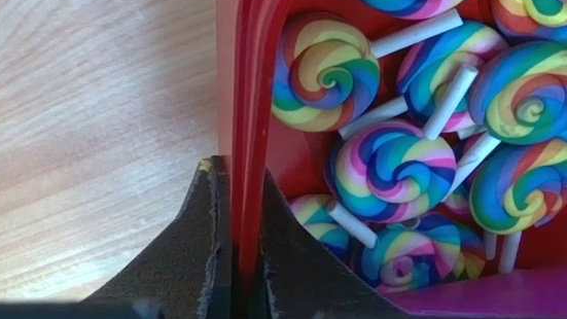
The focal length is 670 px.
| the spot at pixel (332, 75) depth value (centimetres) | 14 |
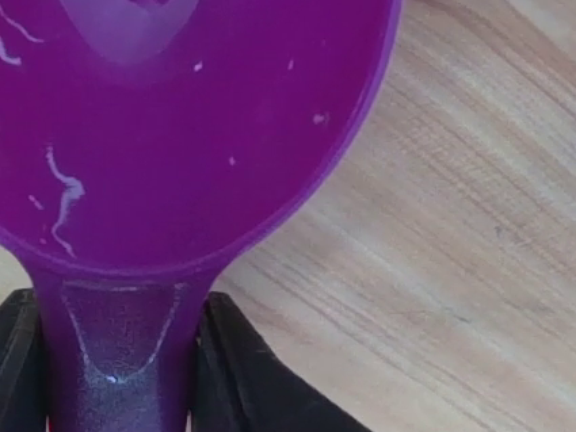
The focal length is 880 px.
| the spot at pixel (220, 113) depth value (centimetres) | 10 |
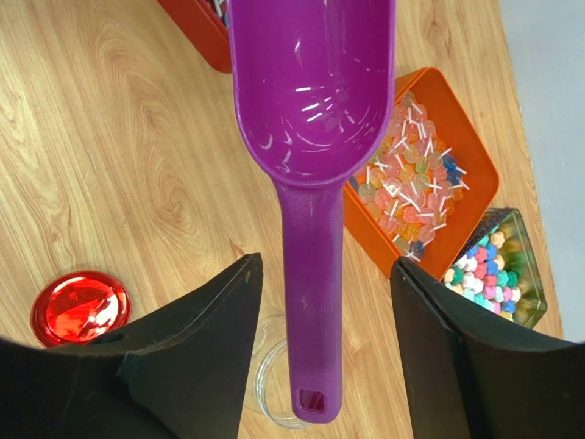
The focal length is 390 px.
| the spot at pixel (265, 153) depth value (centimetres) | 14 |
